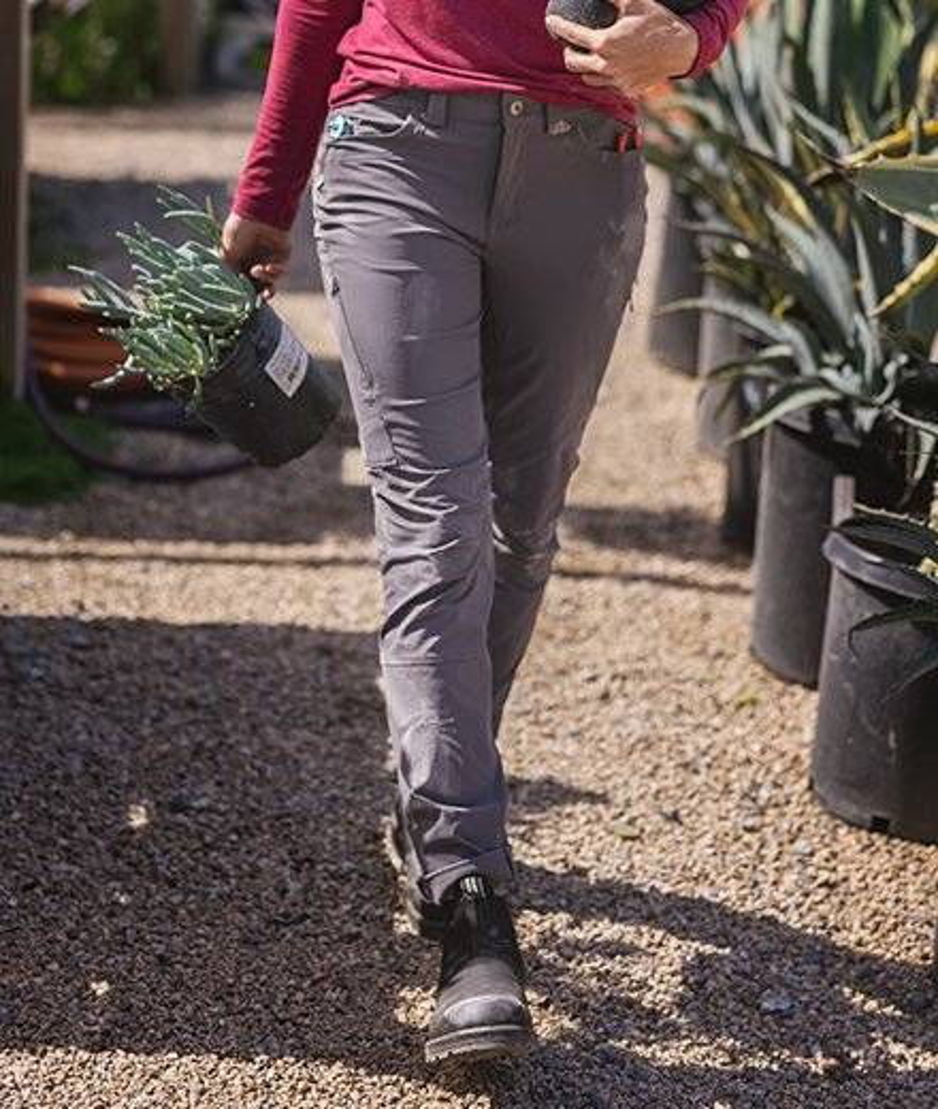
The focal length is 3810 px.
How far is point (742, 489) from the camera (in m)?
8.906
